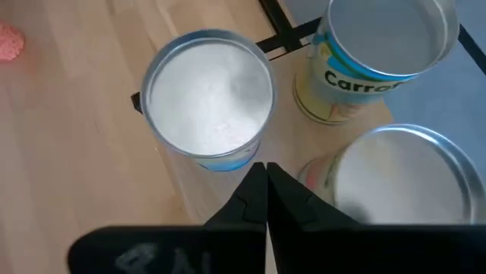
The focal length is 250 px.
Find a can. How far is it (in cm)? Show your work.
Location: (209, 96)
Opposite edges: (152, 61), (265, 126)
Size in the image = sqrt((265 - 152)^2 + (126 - 61)^2) = 130 px
True size: about 6.6 cm
Depth = focal length * true size / size in the image = 250 * 6.6 / 130 = 12.7 cm
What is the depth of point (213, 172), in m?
0.209
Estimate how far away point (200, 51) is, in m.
0.126
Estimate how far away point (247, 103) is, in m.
0.121
